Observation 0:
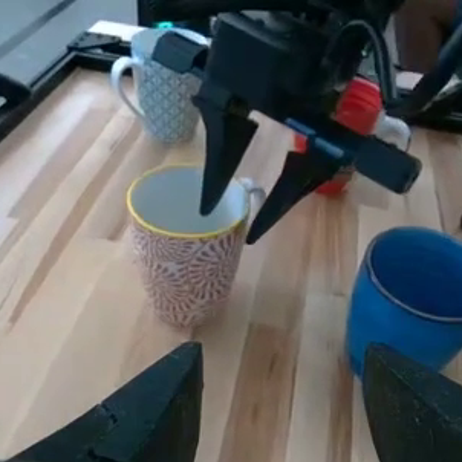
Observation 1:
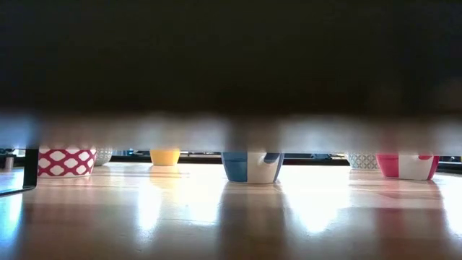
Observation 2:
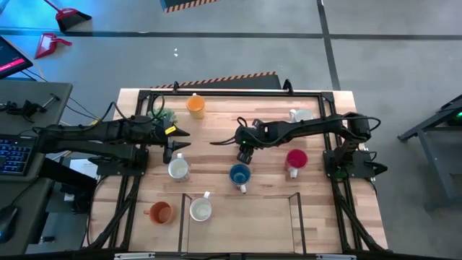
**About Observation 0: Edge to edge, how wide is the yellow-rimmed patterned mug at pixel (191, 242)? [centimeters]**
Edge to edge, the yellow-rimmed patterned mug at pixel (191, 242) spans 8 centimetres.

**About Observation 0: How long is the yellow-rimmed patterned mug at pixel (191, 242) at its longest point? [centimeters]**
From one end to the other, the yellow-rimmed patterned mug at pixel (191, 242) is roughly 12 centimetres.

